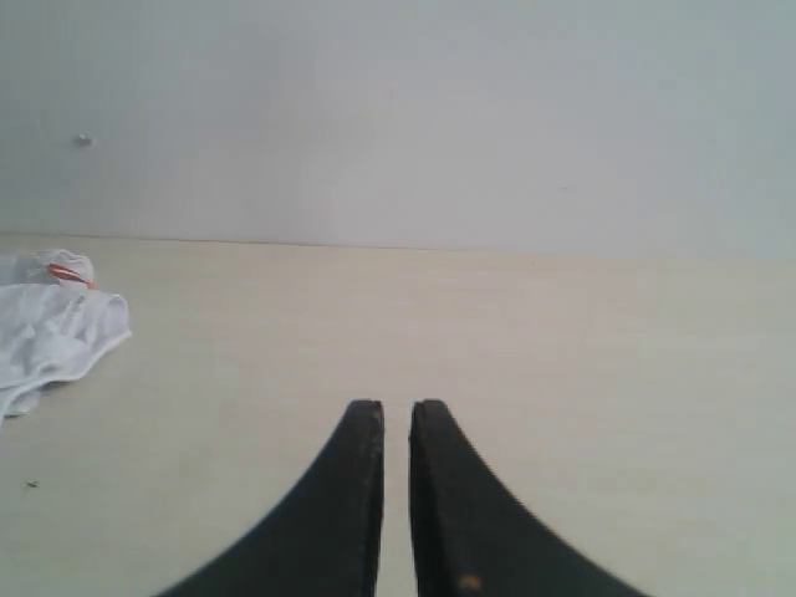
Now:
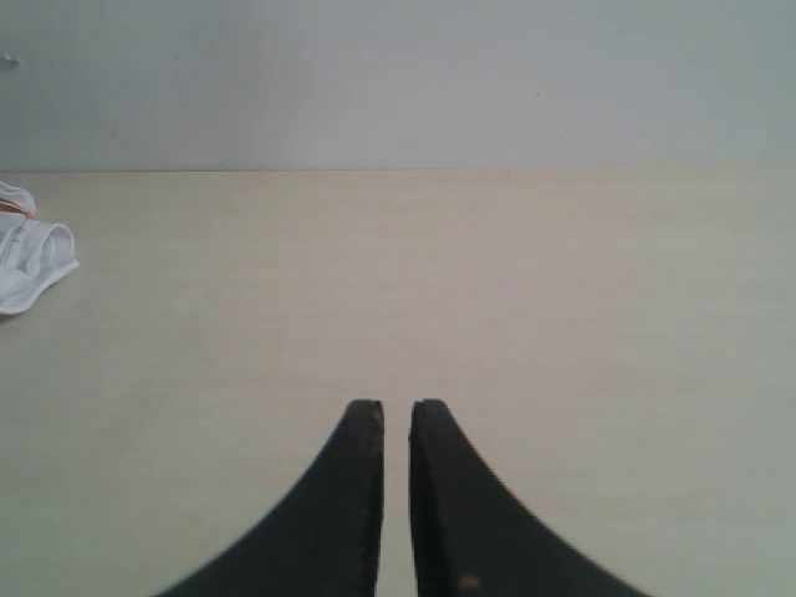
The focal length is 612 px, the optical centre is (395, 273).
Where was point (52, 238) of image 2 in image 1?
[109, 308]
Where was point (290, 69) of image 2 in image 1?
[334, 158]
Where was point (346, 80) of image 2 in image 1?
[385, 169]
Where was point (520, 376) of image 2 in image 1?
[537, 473]
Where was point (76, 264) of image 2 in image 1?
[129, 333]
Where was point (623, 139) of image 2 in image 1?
[646, 235]
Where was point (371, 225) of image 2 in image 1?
[401, 308]
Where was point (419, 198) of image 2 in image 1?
[448, 282]
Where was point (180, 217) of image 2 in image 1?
[225, 290]
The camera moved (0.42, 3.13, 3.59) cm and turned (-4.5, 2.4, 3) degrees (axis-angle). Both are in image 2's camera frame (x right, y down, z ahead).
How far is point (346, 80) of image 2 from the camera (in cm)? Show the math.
Match in image 1: (385, 169)
Lens distortion: small
Corrected for the turn = (385, 169) rotated by (4.5, -2.4, -3) degrees = (352, 120)
Disparity in y = 120 − 80 = 40 px
Pixels from centre = 120 − 273 = -153 px
Depth = (focal length × move down − pixels from centre × move ahead) / disparity = (612 × 3.13 − (-153) × 3.59) / 40 = (1915.56 − (-549.27)) / 40 = 2464.83 / 40 = 61.6 cm
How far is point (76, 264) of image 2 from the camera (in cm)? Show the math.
Match in image 1: (129, 333)
Lens distortion: small
Corrected for the turn = (129, 333) rotated by (4.5, -2.4, -3) degrees = (102, 300)
Disparity in y = 300 − 264 = 36 px
Pixels from centre = 300 − 273 = 27 px
Depth = (focal length × move down − pixels from centre × move ahead) / disparity = (612 × 3.13 − 27 × 3.59) / 36 = (1915.56 − 96.93) / 36 = 1818.63 / 36 = 50.5 cm
